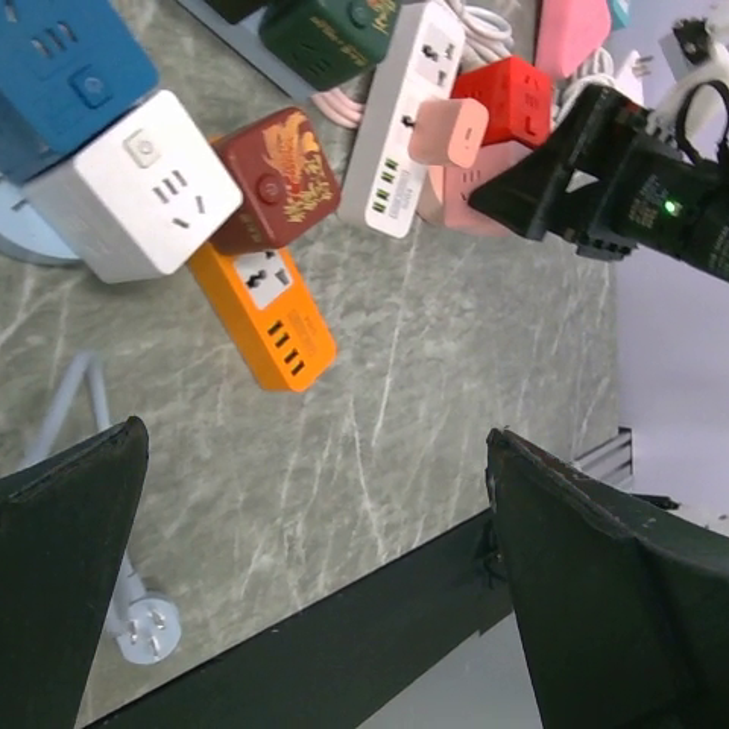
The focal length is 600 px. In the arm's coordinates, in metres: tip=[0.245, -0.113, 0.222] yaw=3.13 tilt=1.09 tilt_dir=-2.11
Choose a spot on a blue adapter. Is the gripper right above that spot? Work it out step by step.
Blue adapter: at (34, 76)
Going straight down, the gripper lands at: (39, 398)
Gap right in the picture ≈ -0.032 m
Gap up in the picture ≈ 0.122 m
Picture right, in the arm's axes = (cos(yaw), sin(yaw)) = (cos(3.13), sin(3.13)) = (-1.000, 0.012)
Picture up, in the arm's axes = (-sin(yaw), cos(yaw)) = (-0.012, -1.000)
Move = gap right × picture right + gap up × picture up = -0.032 × (-1.000, 0.012) + 0.122 × (-0.012, -1.000) = (0.031, -0.122) m
Target = tip + move = (0.245, -0.113) + (0.031, -0.122) = (0.276, -0.235) m
Distance to move = √(0.031² + (-0.122)²) = 0.126 m
Lined up (within 0.02 m)? 0.126 ≥ 0.02, so no
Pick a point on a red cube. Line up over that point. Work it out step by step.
Red cube: at (511, 87)
Going straight down, the gripper lands at: (39, 398)
Gap right in the picture ≈ 0.287 m
Gap up in the picture ≈ 0.222 m
Picture right, in the arm's axes = (cos(yaw), sin(yaw)) = (cos(3.13), sin(3.13)) = (-1.000, 0.012)
Picture up, in the arm's axes = (-sin(yaw), cos(yaw)) = (-0.012, -1.000)
Move = gap right × picture right + gap up × picture up = 0.287 × (-1.000, 0.012) + 0.222 × (-0.012, -1.000) = (-0.290, -0.219) m
Target = tip + move = (0.245, -0.113) + (-0.290, -0.219) = (-0.045, -0.332) m
Distance to move = √((-0.290)² + (-0.219)²) = 0.363 m
Lined up already (within 0.02 m)? 0.363 ≥ 0.02, so no
